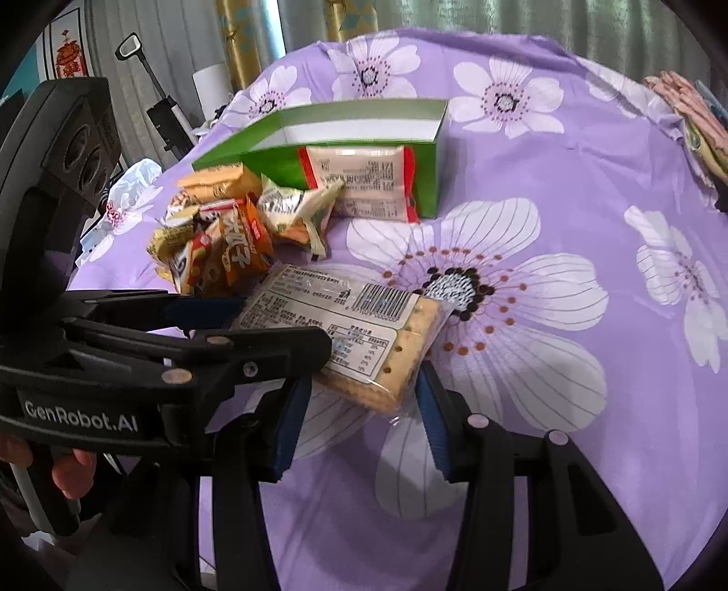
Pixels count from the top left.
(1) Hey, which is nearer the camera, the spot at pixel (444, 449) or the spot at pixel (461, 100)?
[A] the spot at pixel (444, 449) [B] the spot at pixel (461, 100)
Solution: [A]
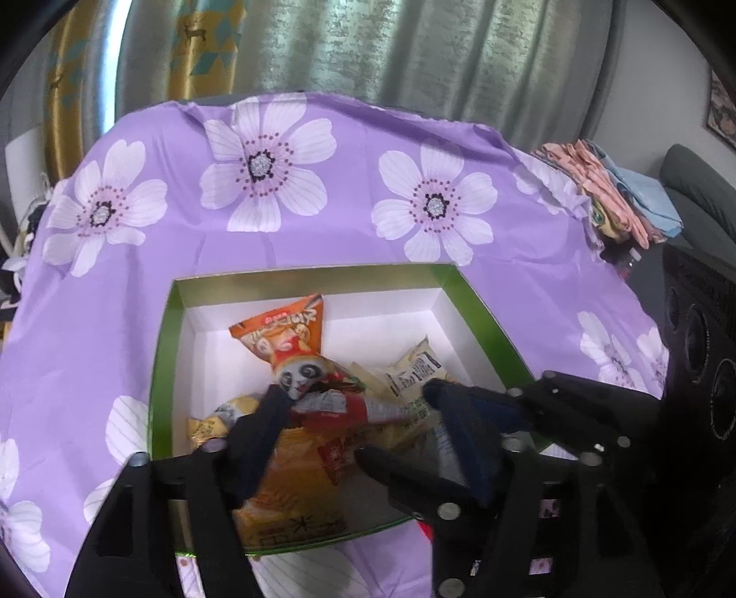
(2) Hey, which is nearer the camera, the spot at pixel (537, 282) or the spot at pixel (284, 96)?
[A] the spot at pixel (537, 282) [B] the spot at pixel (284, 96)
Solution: [B]
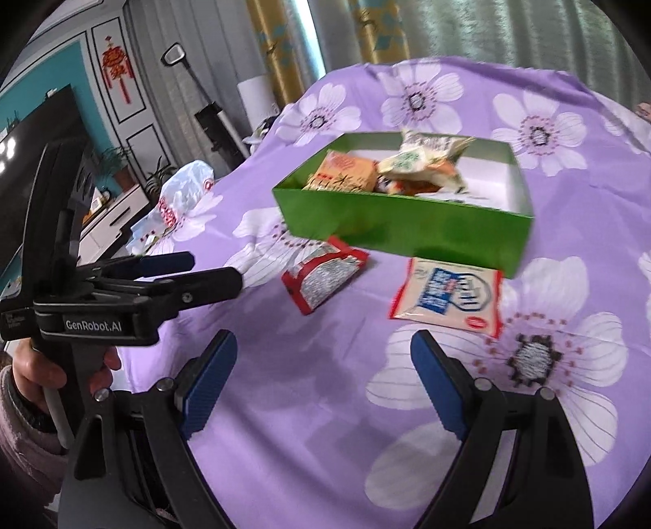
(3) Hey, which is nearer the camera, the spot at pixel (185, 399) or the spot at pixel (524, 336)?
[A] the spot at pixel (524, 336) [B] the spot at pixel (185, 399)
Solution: [B]
